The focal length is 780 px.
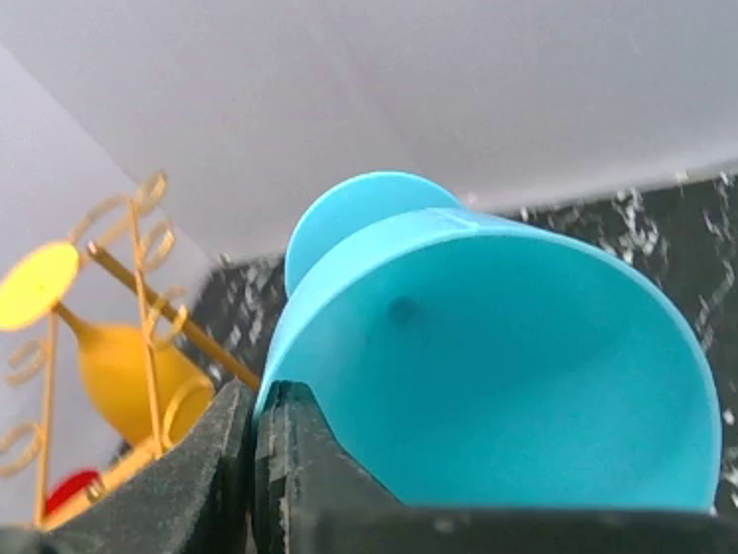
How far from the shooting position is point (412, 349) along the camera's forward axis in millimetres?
190

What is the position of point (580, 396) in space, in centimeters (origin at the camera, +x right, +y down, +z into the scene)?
(4.6, 2.6, 17.3)

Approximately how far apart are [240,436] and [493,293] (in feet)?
0.271

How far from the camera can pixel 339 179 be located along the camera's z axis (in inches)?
36.83

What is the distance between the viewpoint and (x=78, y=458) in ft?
3.058

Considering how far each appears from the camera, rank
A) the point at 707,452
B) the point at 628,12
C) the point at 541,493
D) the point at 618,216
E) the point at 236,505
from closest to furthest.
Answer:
1. the point at 236,505
2. the point at 707,452
3. the point at 541,493
4. the point at 628,12
5. the point at 618,216

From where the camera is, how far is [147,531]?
7.3cm

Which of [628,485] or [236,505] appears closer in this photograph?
[236,505]

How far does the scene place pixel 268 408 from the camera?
0.421 feet

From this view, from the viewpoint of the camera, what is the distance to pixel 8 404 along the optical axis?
868 mm

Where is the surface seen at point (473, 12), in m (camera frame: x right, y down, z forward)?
(0.093, -0.239, 0.724)

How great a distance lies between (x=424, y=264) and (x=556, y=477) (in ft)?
0.185

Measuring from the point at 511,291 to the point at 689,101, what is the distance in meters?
0.621

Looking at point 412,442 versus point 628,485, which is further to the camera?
point 412,442

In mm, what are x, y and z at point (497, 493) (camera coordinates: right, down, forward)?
(29, 49, 178)

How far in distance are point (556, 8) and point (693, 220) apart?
22.0cm

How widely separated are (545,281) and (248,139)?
80.1 cm

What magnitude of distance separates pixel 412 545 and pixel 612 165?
804 mm

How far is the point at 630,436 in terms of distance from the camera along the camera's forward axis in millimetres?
162

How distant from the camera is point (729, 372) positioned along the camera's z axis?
59.3cm

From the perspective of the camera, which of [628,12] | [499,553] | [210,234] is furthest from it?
[210,234]

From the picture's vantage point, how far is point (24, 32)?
35.19 inches

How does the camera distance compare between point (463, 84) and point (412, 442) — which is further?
point (463, 84)
